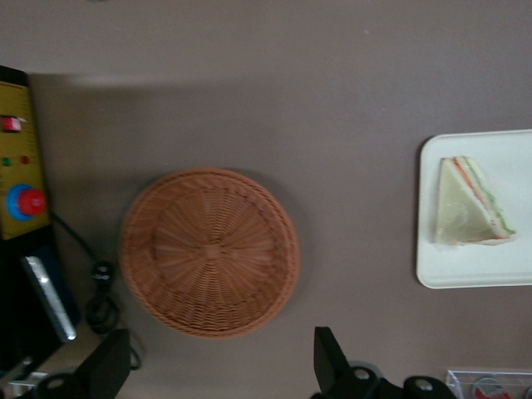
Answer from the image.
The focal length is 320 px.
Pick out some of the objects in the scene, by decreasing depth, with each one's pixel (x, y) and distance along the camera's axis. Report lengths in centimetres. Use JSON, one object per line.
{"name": "brown wicker basket", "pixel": [209, 253], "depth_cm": 56.6}
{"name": "sandwich", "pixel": [469, 212], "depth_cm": 53.8}
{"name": "white square plate", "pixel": [504, 157], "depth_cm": 52.1}
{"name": "yellow black control box", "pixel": [23, 208], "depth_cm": 49.9}

